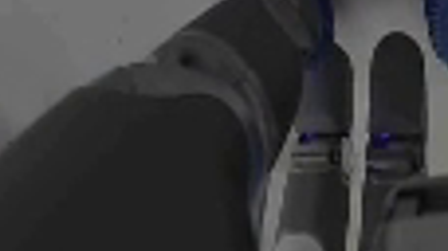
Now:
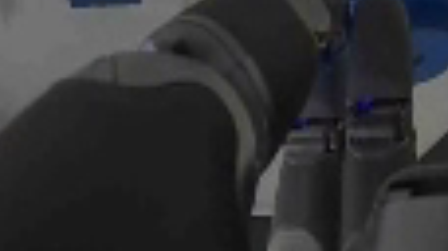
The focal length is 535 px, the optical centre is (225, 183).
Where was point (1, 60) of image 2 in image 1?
out of view
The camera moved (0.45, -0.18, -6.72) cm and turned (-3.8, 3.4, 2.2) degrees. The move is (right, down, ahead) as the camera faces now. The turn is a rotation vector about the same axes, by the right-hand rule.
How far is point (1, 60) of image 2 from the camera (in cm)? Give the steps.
Same point in image 1: out of view, so can't triangulate
Depth ~ 21.5 cm
